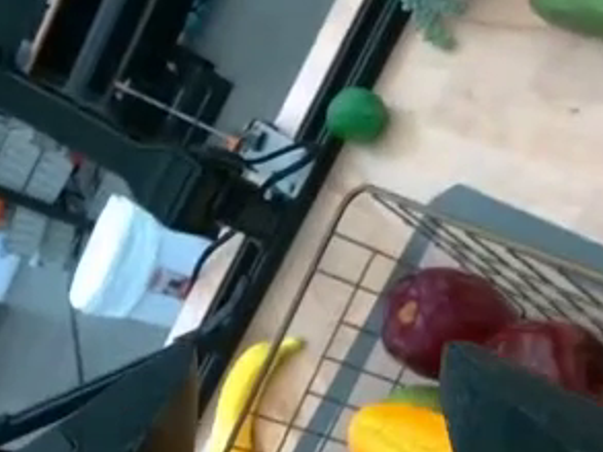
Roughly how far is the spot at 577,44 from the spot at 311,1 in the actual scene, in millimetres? About 2724 millimetres apart.
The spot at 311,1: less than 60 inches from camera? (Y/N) N
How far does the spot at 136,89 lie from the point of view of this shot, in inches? I'd say 149.4 inches.
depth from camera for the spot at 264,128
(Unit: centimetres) Close to 81.3 centimetres.
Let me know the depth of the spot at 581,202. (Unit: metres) About 0.420 metres.
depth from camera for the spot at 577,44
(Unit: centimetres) 47.3 centimetres from the camera.
